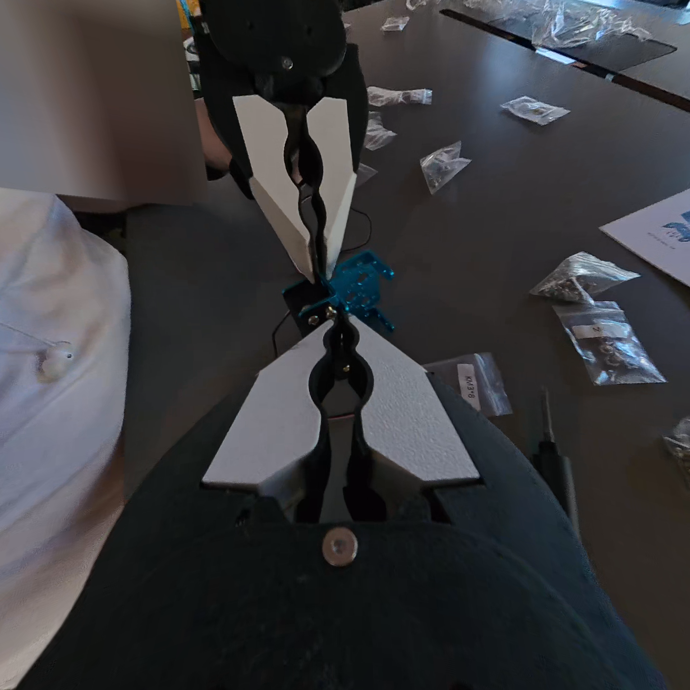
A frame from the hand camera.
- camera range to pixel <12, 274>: 0.176 metres
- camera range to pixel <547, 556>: 0.052 metres
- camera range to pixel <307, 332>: 0.165 metres
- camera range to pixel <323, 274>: 0.172 metres
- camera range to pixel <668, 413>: 0.162 metres
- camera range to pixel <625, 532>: 0.139 metres
